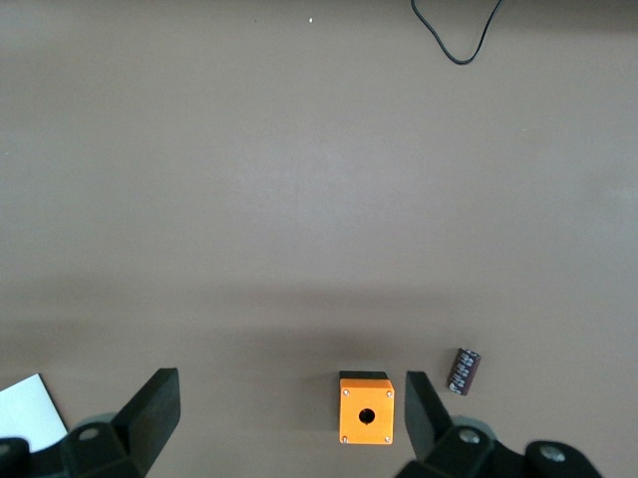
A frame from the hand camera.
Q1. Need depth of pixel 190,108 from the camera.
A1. ~564mm.

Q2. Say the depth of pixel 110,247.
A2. ~572mm.

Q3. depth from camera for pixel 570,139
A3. ~567mm.

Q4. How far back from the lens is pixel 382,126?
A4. ~566mm.

